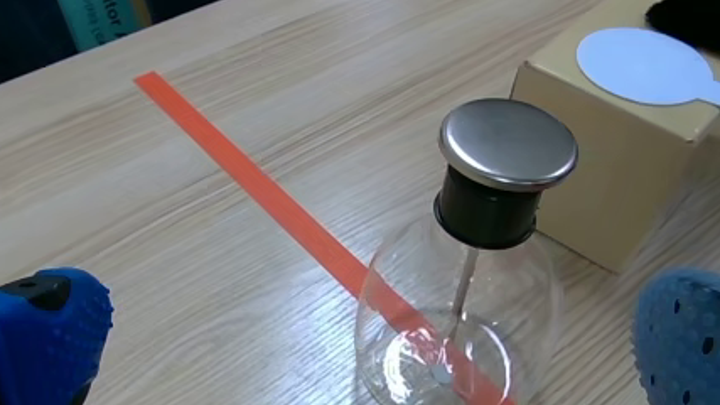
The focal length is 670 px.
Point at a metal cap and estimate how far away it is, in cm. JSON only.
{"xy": [508, 145], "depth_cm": 23.1}
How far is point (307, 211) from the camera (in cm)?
42.6
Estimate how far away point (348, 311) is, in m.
0.377
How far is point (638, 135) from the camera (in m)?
0.331
